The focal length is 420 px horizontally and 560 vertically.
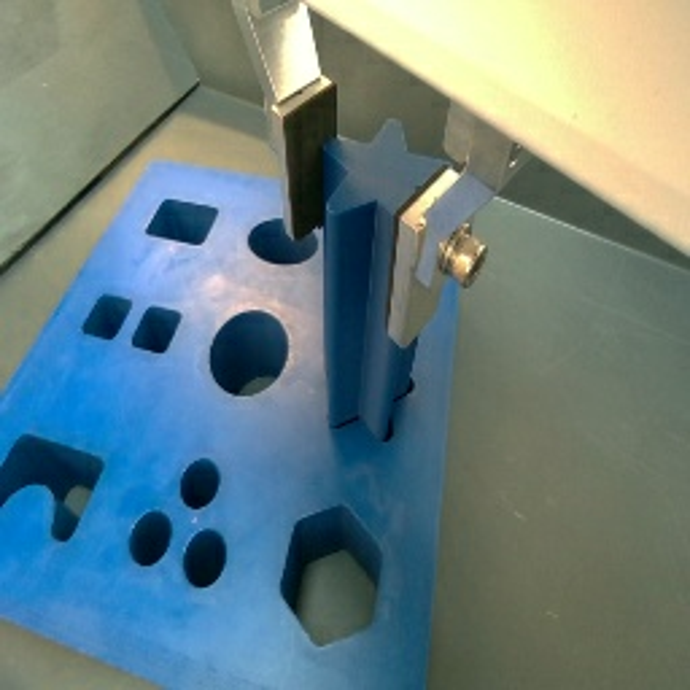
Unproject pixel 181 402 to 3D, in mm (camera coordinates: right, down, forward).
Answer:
(-79, 22, 214)

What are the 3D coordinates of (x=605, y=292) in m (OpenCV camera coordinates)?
(0.196, -0.029, 0.306)

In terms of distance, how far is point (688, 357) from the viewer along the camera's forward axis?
0.278 m

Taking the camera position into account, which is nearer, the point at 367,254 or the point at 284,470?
the point at 367,254

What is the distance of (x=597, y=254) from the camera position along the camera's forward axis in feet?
1.059

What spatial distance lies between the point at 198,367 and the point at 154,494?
54 millimetres

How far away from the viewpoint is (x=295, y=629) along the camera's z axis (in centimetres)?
16.6

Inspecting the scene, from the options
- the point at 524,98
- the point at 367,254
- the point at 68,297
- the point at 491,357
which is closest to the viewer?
the point at 524,98

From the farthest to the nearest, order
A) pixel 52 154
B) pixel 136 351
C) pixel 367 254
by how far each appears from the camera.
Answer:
pixel 52 154
pixel 136 351
pixel 367 254

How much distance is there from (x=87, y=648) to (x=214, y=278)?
0.151 meters

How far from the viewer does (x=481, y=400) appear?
0.268m

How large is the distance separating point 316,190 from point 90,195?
1.035 ft

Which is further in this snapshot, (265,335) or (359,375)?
(265,335)

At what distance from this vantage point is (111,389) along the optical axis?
0.720 feet

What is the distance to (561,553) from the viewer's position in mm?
224

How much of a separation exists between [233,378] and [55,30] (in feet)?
1.027

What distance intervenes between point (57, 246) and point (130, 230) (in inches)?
4.51

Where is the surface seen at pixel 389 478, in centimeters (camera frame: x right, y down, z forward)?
(2.4, 4.6, 19.3)

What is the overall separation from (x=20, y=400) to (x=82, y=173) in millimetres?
212

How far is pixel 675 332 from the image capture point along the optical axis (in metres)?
0.288

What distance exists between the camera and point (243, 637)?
0.540ft

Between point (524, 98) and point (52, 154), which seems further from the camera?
point (52, 154)

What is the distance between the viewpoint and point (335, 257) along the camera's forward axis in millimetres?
131
